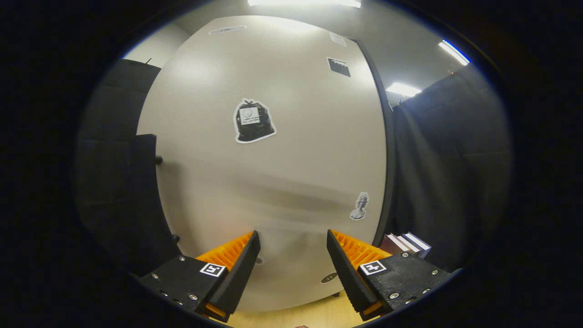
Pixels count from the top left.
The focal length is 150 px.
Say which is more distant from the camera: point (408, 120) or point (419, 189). Point (408, 120).
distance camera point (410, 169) 88.5 cm.
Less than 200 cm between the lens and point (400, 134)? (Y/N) Y.
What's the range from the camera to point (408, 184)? 87.0 cm.
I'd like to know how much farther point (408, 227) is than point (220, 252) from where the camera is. 65.5 cm.
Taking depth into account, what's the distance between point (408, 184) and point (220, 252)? 119.3 cm.
